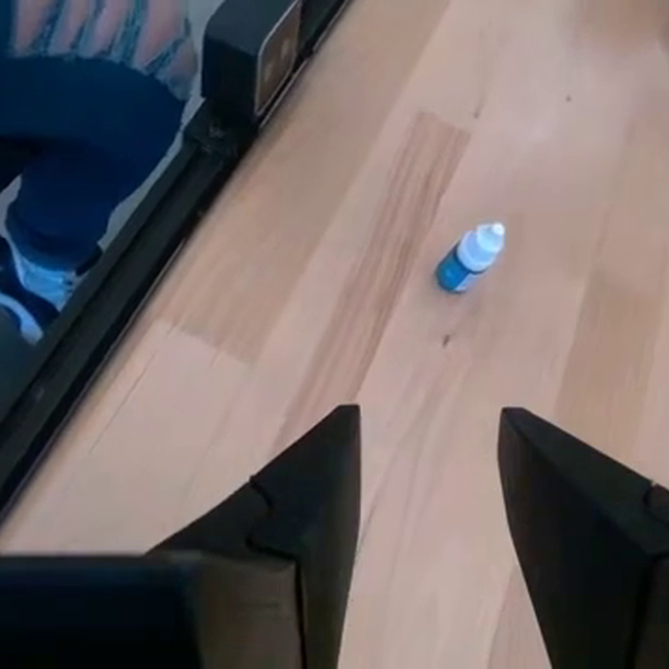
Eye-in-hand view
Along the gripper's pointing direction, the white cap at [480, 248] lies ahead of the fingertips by 17.2 centimeters.
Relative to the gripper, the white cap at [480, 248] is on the right.
